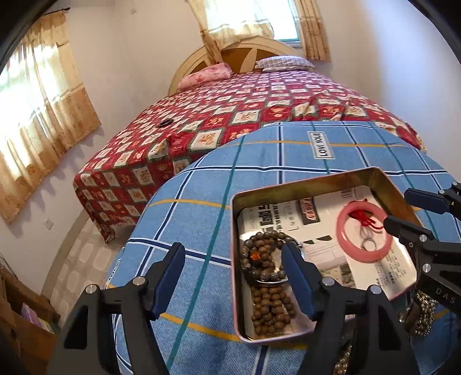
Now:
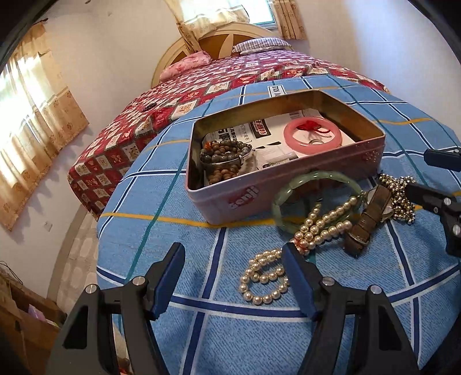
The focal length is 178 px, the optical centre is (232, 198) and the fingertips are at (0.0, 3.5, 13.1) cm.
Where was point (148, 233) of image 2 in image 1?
[179, 341]
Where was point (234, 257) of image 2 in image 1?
out of view
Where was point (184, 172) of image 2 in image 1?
[215, 261]
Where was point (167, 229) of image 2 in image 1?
[202, 342]
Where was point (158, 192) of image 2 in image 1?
[183, 285]
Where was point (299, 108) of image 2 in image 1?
[352, 183]
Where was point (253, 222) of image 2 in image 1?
[295, 345]
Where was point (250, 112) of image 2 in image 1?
[300, 187]
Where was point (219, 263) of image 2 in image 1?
out of view
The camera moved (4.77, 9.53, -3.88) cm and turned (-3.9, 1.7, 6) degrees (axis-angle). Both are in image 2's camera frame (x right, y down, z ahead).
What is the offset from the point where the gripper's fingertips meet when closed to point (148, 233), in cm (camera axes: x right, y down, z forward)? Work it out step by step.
Match in image 1: (179, 341)
Lens distortion: too large to triangulate
Depth by eye ~ 17.0 cm
Right of the camera ~ -8.9 cm
Down from the camera ~ 3.7 cm
From the fingertips = (right, down, depth) - fingertips = (-8.9, 3.7, 17.0) - (0.0, 3.5, 13.1) = (-8.9, 0.2, 3.9) cm
Between the fingers? no
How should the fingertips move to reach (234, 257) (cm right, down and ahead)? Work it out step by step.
Match in image 1: out of view, so can't triangulate
Depth by eye ~ 14.0 cm
Right of the camera ~ 0.2 cm
Down from the camera ~ 4.8 cm
From the fingertips = (right, down, depth) - fingertips = (0.2, 4.8, 14.0) - (0.0, 3.5, 13.1) = (0.2, 1.3, 0.9) cm
Between the fingers? maybe
